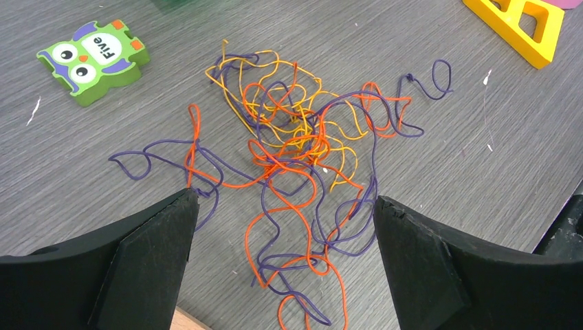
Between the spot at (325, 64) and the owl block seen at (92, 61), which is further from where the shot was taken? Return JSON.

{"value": "spot at (325, 64)"}

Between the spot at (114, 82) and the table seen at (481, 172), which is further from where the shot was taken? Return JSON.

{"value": "table seen at (481, 172)"}

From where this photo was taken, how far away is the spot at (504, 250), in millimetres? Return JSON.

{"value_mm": 79}

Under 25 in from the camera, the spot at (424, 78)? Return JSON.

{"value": true}

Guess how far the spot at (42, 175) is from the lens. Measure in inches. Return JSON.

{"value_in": 8.7}

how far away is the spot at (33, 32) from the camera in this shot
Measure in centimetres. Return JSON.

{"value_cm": 25.1}

